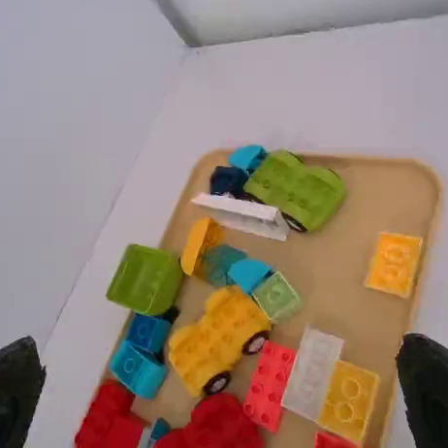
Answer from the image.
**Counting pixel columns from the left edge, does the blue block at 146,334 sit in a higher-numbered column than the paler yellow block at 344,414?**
no

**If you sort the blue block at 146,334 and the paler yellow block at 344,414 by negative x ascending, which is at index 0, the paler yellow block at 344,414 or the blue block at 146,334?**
the paler yellow block

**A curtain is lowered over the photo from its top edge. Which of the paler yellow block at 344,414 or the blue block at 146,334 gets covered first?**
the blue block

